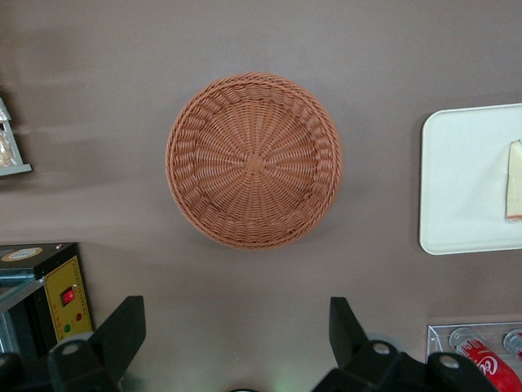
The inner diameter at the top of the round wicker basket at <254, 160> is 27.4 cm.
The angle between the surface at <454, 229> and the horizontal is 0°.
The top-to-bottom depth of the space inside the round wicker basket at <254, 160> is 4.8 cm.
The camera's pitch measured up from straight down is 13°.
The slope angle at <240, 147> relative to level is 1°.
